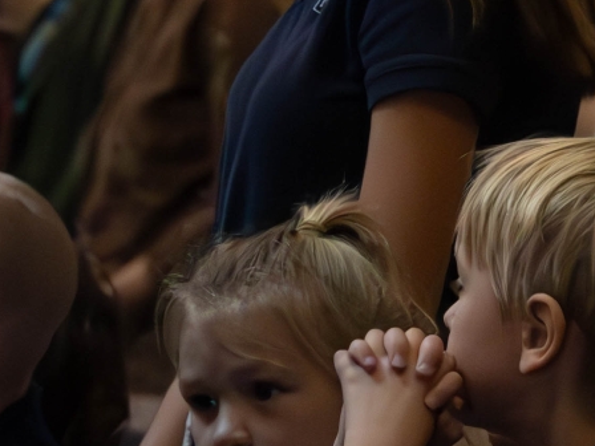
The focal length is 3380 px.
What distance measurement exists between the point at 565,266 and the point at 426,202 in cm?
69

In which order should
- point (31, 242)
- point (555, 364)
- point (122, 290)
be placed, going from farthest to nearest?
point (122, 290)
point (31, 242)
point (555, 364)

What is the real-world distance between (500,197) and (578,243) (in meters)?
0.13

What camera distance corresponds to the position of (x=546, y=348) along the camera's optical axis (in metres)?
3.05

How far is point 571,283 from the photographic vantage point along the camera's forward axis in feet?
10.0

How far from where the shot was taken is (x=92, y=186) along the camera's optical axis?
8554 mm

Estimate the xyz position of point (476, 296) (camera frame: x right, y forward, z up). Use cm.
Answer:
(17, 317, -7)

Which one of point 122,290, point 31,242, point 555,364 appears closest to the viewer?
point 555,364

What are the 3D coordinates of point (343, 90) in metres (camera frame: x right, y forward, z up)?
(0.05, 3.83, 0.15)

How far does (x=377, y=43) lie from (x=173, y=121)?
4632 mm

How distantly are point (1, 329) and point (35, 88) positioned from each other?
416 cm

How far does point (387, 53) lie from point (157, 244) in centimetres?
448

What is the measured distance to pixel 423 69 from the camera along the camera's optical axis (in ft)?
12.0

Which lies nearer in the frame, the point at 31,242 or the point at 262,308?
the point at 262,308

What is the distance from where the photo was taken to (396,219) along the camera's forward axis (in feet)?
12.2

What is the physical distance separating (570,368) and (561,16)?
801mm

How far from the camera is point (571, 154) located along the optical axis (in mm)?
3183

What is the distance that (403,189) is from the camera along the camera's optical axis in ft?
12.1

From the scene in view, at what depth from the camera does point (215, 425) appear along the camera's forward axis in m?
3.61

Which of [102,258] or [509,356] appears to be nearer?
[509,356]

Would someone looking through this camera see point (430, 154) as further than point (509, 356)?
Yes

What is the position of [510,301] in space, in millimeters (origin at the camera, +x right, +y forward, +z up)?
(196, 3097, -72)

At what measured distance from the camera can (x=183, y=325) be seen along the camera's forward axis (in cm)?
379
